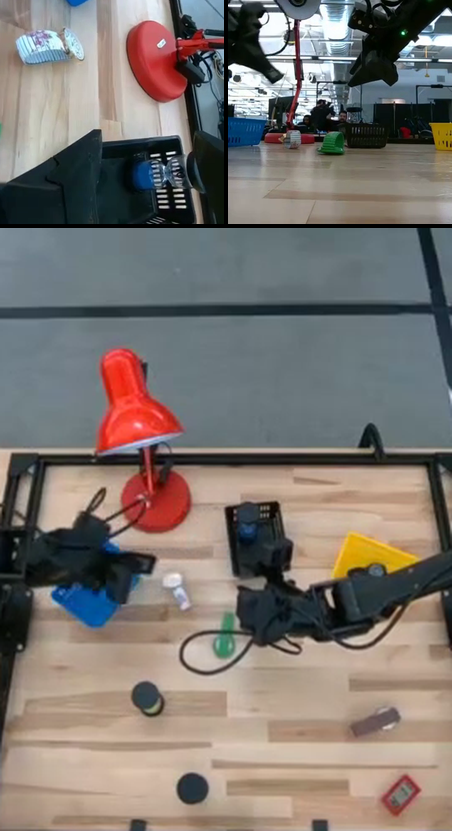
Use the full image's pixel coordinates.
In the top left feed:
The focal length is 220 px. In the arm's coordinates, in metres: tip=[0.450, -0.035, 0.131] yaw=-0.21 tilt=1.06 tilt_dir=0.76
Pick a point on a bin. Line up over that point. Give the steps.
Bin: at (143, 157)
Spot straight below the gripper: (25, 169)
Gap right in the image ≈ 0.142 m
Gap up in the image ≈ 0.030 m
Image right, in the arm's axes = (cos(yaw), sin(yaw)) = (cos(-0.21), sin(-0.21)) = (0.978, -0.208)
Image up, in the arm's axes = (-sin(yaw), cos(yaw)) = (0.208, 0.978)
Move = gap right · image right + gap up · image up = 0.142 · (0.978, -0.208) + 0.030 · (0.208, 0.978) = (0.145, 0.000) m
Goal = tip + move = (0.450, -0.035) + (0.145, 0.000) = (0.595, -0.035) m
Length of the move = √(0.145² + 0.000²) = 0.145 m
Already lined up (within 0.02 m)? 0.145 ≥ 0.02, so no
